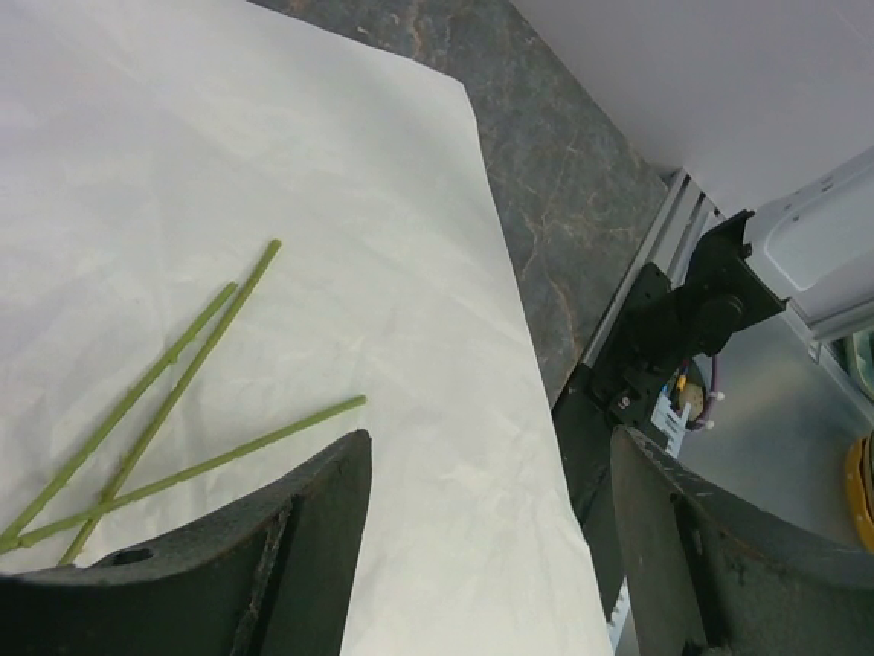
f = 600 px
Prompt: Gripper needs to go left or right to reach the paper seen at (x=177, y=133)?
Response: That's left.

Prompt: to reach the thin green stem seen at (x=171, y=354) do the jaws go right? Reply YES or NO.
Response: NO.

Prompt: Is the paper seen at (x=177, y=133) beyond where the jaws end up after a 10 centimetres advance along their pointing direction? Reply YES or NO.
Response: YES.

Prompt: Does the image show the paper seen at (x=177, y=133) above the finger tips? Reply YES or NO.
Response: YES.

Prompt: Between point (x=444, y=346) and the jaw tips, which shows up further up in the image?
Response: In the image, point (x=444, y=346) appears further up.

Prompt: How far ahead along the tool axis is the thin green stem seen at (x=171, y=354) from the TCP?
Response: Close to 12.8 centimetres.

